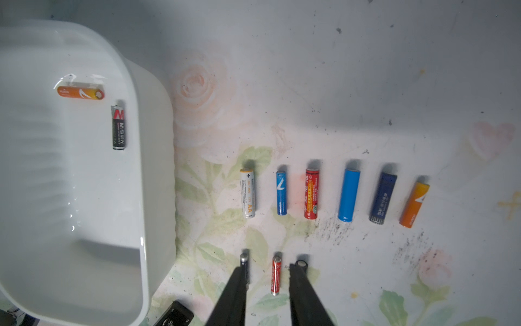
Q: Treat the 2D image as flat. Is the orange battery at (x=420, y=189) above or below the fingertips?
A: Above.
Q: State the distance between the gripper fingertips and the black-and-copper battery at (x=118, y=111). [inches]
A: 8.2 inches.
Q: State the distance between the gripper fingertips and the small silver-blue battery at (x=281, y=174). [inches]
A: 4.0 inches.
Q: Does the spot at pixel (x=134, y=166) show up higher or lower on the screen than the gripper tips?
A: Higher.
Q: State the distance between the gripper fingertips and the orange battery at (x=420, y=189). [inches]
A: 6.8 inches.
